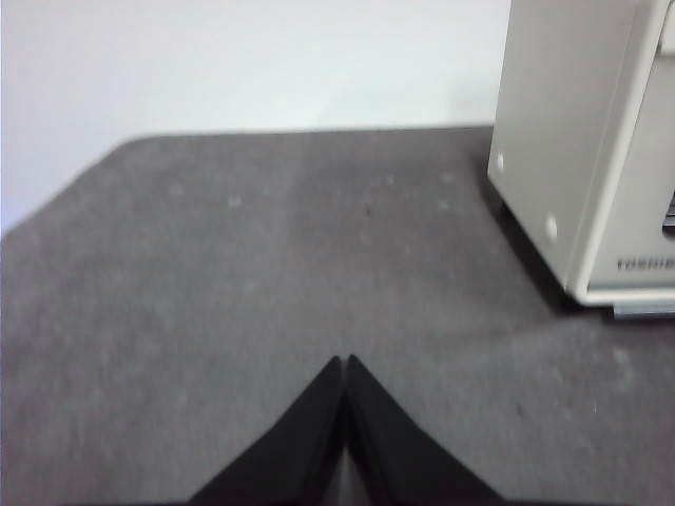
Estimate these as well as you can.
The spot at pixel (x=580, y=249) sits 11.2 inches from the camera.
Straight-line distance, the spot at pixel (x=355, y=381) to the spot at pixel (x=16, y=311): 13.7 inches.
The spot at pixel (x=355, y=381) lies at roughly 4.2 inches from the camera.
